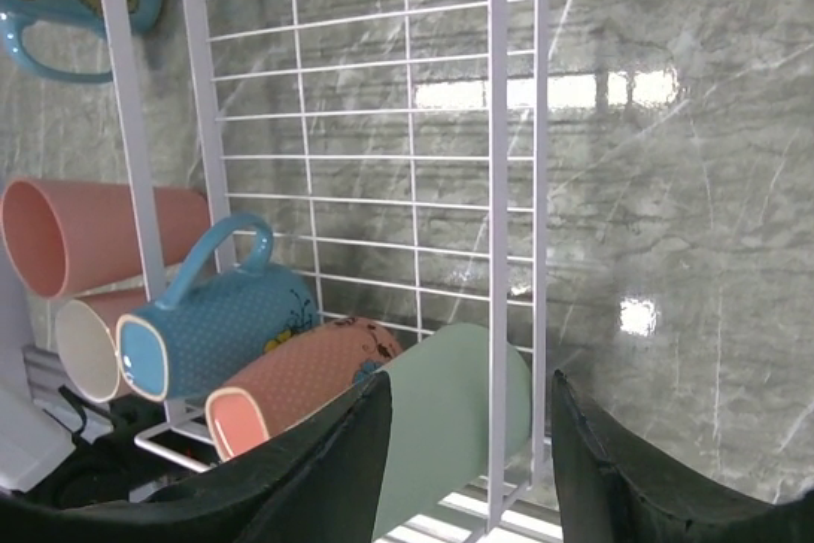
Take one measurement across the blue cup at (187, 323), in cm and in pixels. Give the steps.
Real size ≈ 11.3 cm
Edges: (121, 366), (278, 266)
Size in the image = √((278 − 121)² + (366 − 266)²) = 186 px
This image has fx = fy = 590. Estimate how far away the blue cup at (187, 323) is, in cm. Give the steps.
Distance from the camera = focal length × real size / size in the image = 590 × 11.3 / 186 = 35.8 cm
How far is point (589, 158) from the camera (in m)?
0.338
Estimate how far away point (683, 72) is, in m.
0.305
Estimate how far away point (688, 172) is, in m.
0.315
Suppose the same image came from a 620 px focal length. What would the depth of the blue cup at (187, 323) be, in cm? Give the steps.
Distance from the camera = focal length × real size / size in the image = 620 × 11.3 / 186 = 37.7 cm
